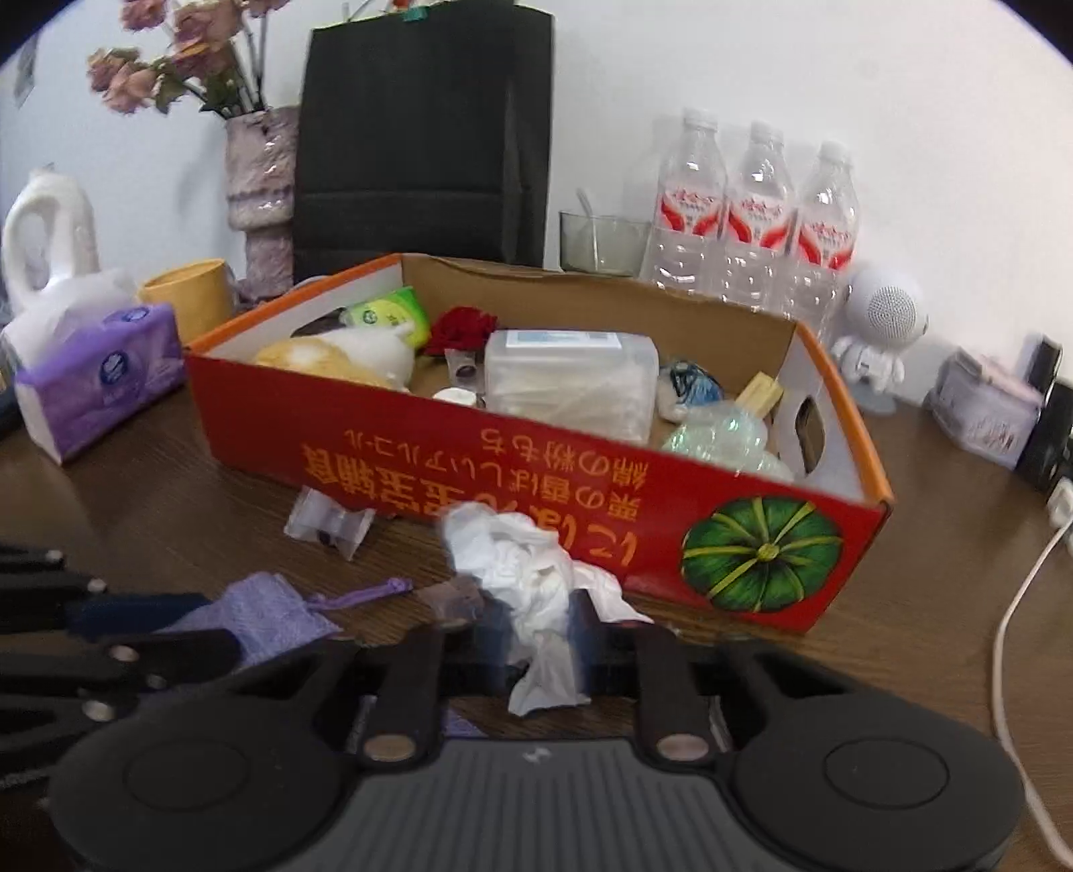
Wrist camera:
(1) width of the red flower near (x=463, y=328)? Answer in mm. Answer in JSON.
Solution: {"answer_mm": 51}
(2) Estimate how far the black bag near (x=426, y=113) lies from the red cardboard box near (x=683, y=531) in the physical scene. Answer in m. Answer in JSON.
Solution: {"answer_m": 0.429}
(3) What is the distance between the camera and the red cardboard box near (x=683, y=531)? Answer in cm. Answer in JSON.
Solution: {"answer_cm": 17.4}
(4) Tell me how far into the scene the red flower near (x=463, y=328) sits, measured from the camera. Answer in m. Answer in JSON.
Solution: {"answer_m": 0.356}
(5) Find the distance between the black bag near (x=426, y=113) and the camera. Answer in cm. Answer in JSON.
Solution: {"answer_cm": 35.6}
